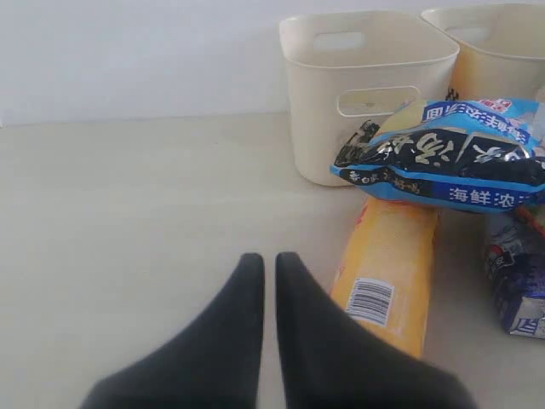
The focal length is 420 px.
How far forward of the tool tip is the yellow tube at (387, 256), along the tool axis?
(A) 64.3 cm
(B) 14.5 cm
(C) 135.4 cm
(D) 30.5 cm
(B)
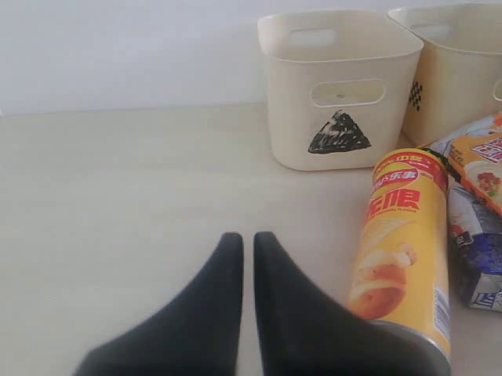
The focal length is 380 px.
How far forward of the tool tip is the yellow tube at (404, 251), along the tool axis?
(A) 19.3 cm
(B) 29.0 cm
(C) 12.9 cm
(C)
